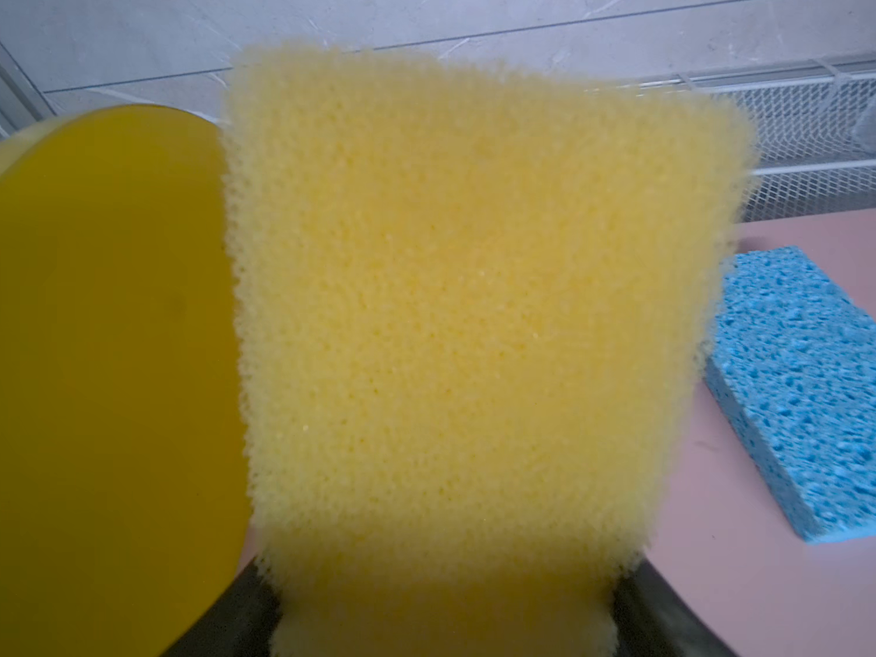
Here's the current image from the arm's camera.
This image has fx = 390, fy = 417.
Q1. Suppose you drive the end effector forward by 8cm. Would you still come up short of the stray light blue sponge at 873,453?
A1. No.

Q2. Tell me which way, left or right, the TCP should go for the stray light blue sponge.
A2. Right.

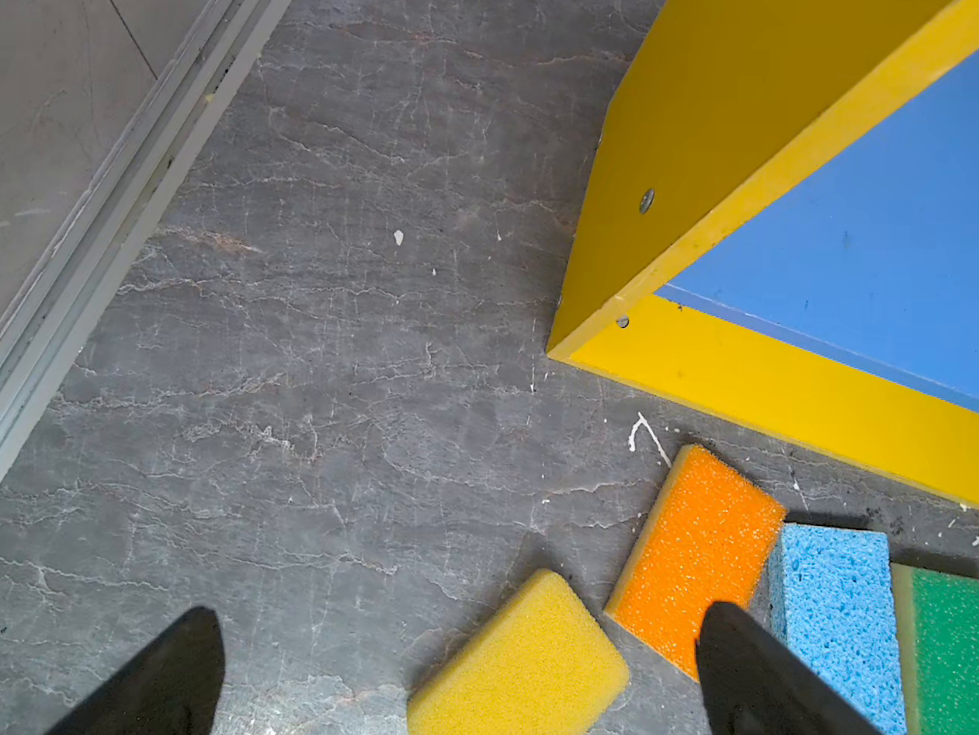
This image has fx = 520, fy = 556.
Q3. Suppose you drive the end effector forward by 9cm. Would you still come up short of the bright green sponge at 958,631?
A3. Yes.

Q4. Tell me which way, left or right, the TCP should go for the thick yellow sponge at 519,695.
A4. Right.

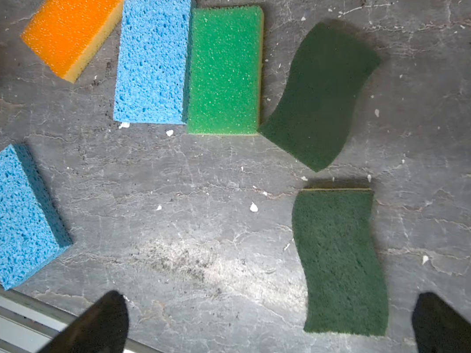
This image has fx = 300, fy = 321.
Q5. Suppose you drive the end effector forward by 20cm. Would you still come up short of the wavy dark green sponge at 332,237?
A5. No.

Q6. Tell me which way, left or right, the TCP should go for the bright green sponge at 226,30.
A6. Left.

